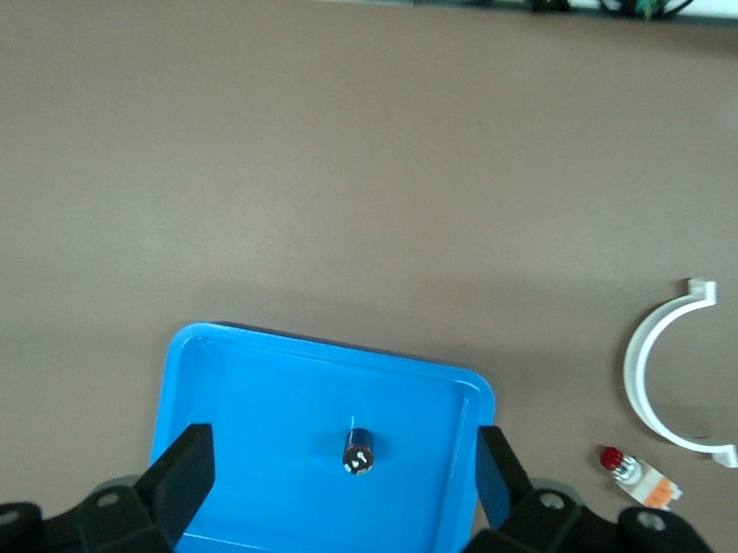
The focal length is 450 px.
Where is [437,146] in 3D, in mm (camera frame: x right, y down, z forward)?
(68, -141, 467)

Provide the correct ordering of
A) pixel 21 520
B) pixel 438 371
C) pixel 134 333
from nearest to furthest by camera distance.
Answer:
pixel 21 520 < pixel 438 371 < pixel 134 333

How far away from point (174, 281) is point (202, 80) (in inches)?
8.39

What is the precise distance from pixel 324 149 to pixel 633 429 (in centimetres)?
44.7

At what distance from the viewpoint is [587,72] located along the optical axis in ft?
1.526

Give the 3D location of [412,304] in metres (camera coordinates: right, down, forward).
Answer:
(0.042, 0.025, 0.473)

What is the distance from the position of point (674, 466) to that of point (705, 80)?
1.357 feet

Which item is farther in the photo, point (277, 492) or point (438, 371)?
point (277, 492)

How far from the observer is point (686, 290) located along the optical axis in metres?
0.474

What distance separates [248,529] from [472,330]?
324mm

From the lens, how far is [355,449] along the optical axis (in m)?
0.430

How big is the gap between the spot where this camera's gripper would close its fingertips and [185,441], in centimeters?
5.7

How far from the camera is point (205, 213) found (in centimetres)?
46.8

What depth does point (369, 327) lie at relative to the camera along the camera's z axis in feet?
1.555

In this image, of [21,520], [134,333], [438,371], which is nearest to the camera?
[21,520]

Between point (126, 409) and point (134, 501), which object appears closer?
point (134, 501)

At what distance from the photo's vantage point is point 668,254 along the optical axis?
0.472 m

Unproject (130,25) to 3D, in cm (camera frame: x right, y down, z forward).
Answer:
(-25.1, -26.6, 46.1)

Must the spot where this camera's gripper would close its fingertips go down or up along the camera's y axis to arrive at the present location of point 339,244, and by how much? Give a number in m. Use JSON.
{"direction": "up", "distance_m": 0.101}

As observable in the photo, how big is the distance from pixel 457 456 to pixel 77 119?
0.534 meters

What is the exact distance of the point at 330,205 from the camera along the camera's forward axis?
46.9 centimetres

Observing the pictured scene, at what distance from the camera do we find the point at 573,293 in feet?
1.554

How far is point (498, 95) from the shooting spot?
46.5 centimetres

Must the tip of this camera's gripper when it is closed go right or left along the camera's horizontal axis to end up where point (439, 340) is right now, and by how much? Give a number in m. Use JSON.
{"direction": "right", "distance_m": 0.082}

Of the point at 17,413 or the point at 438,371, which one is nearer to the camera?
the point at 438,371

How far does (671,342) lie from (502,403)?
194mm

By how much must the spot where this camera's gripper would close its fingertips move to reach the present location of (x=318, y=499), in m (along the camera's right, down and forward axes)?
(-0.048, 0.173, 0.315)
